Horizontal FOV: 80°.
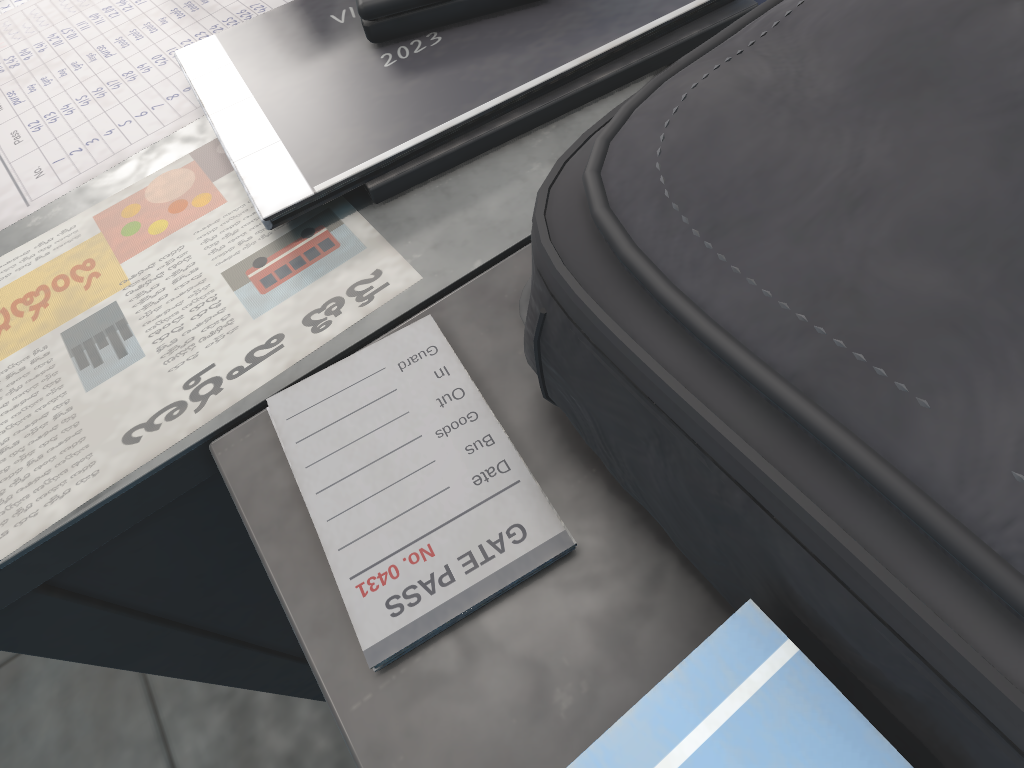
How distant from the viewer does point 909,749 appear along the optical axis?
15.3cm

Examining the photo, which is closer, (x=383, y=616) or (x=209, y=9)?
(x=383, y=616)

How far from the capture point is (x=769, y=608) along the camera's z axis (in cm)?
17.7

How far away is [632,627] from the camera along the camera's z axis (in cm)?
21.8

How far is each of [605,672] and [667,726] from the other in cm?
7.1

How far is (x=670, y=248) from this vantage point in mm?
157

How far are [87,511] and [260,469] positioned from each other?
3.16 inches

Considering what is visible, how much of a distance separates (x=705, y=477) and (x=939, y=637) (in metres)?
0.058

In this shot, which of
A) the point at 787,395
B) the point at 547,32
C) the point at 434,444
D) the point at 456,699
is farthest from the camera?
the point at 547,32

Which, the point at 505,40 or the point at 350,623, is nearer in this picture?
the point at 350,623

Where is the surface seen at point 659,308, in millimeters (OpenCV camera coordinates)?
(39, -20, 162)

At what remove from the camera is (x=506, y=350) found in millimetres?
286

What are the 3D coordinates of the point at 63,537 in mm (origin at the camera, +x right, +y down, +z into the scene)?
(-202, 69, 275)

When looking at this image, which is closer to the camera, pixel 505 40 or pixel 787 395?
pixel 787 395

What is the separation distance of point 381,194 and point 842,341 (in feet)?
0.901

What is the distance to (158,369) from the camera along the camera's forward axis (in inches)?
12.12

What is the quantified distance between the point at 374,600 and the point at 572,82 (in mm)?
307

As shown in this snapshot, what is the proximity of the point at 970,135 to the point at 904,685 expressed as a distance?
0.127 m

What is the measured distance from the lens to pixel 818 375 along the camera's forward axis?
0.134 m

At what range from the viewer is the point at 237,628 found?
470 millimetres

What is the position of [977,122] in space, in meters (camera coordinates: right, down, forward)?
(0.108, -0.060, 0.141)

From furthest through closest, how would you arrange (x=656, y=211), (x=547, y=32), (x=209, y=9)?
(x=209, y=9) → (x=547, y=32) → (x=656, y=211)

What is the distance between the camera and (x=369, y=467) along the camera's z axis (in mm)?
255
